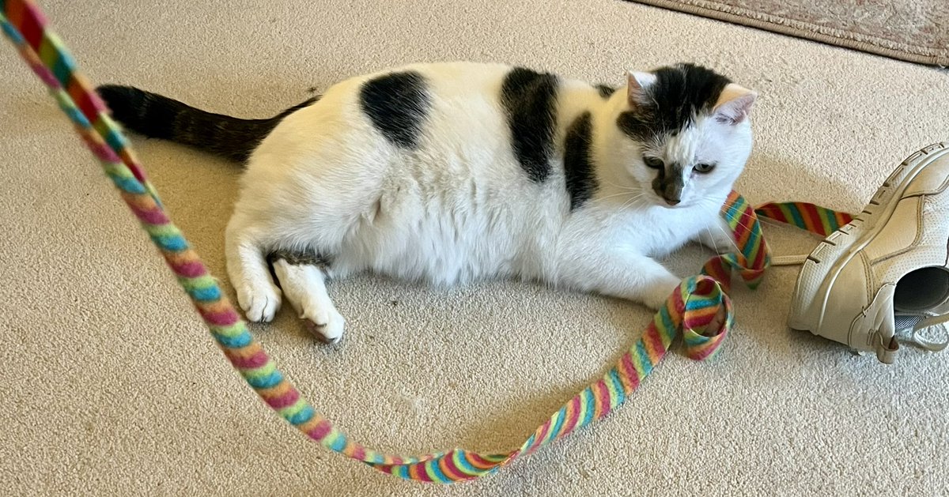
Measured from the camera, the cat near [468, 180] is 77cm away.
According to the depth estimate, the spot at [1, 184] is 85cm from the camera.
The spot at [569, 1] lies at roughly 113cm from the camera.
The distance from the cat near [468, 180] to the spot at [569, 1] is 45cm.
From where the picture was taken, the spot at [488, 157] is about 77cm away.
